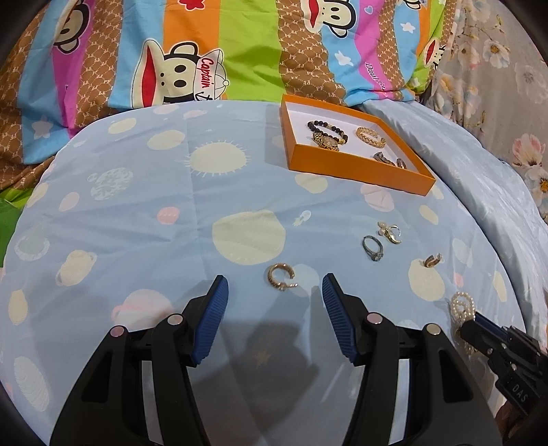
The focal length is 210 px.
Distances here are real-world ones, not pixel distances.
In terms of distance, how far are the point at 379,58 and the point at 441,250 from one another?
0.704 meters

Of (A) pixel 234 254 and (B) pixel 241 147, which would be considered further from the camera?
(B) pixel 241 147

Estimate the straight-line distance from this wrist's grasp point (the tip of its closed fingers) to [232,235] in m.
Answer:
0.045

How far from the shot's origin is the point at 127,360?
5.0 centimetres

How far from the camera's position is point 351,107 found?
0.461m

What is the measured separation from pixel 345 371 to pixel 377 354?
0.064 meters

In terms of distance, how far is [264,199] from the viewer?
18.1 cm

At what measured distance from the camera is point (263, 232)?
0.157 m

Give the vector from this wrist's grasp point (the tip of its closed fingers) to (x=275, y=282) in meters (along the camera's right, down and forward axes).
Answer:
(0.001, 0.004, 0.002)

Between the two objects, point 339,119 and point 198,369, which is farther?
point 339,119

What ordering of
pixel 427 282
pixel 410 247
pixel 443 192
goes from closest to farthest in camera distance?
pixel 427 282, pixel 410 247, pixel 443 192

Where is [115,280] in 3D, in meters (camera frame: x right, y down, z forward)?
(-0.108, 0.039, 0.110)

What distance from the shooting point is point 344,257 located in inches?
6.08

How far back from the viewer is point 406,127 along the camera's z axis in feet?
1.180

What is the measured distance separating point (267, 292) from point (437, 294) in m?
0.156

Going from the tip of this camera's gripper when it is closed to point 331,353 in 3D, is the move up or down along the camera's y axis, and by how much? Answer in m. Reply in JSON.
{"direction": "down", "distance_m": 0.044}

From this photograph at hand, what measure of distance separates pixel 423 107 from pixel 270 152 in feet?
2.833

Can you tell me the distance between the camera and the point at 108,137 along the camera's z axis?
0.217 metres

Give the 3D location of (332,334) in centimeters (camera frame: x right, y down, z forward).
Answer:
(3.6, 6.9, 11.5)

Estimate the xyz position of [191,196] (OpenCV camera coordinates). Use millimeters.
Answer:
(-71, -23, 170)

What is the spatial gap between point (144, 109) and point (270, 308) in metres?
0.381

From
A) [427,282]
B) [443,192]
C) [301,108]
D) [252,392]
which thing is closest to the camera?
[252,392]

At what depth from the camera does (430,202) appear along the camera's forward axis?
0.237 metres

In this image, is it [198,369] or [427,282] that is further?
[427,282]

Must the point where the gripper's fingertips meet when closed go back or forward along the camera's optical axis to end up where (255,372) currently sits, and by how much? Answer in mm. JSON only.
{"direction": "back", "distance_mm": 36}

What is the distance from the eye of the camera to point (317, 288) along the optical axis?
135mm

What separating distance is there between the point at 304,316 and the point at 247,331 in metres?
0.036
